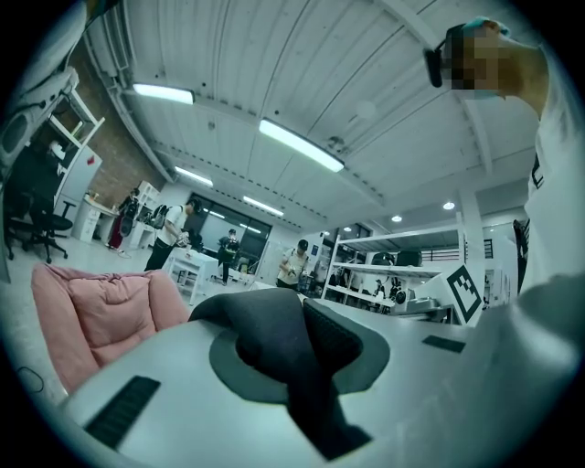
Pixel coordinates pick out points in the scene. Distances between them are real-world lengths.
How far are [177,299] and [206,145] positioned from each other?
10.691ft

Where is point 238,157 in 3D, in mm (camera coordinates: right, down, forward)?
(-1218, -1612, 2656)

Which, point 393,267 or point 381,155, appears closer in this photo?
point 393,267

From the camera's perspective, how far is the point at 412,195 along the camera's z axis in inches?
80.47

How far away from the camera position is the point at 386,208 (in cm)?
246.4

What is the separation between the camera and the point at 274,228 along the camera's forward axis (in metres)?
5.197

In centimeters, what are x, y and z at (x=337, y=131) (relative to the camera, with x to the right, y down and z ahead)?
(56.4, -132.9, 153.8)

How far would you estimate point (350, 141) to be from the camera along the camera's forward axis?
63.89 inches

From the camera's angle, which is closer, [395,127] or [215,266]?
[395,127]

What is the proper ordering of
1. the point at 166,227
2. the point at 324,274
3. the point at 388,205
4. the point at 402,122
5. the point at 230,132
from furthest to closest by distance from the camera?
1. the point at 324,274
2. the point at 388,205
3. the point at 230,132
4. the point at 166,227
5. the point at 402,122

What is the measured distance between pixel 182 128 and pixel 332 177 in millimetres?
3247

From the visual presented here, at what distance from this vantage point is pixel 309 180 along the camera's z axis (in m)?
2.759

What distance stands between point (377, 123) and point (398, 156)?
601 mm

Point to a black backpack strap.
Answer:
[274, 334]

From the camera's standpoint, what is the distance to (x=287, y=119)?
1.562m

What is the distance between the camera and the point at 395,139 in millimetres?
1321

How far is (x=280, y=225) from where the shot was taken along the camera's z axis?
527.7cm

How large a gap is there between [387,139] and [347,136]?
515mm
